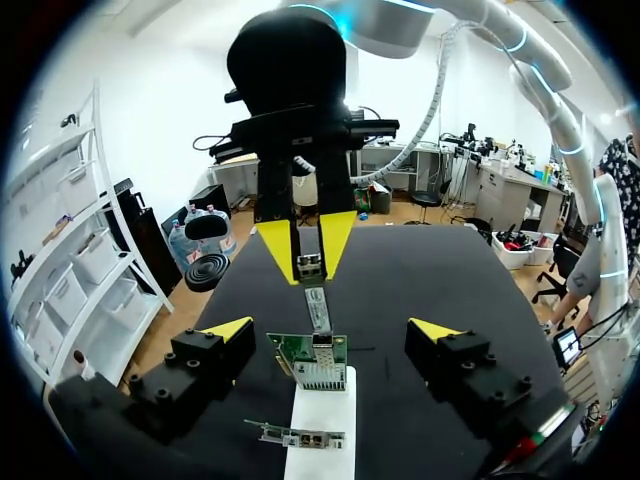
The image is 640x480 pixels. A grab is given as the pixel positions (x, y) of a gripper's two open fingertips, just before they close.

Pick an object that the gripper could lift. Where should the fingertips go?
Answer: [[259, 331], [352, 346]]

